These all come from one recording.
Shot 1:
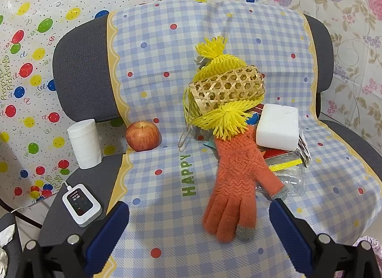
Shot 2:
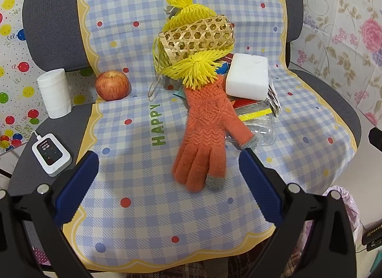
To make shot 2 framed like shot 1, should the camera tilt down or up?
Up.

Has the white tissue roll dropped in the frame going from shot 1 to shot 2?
No.

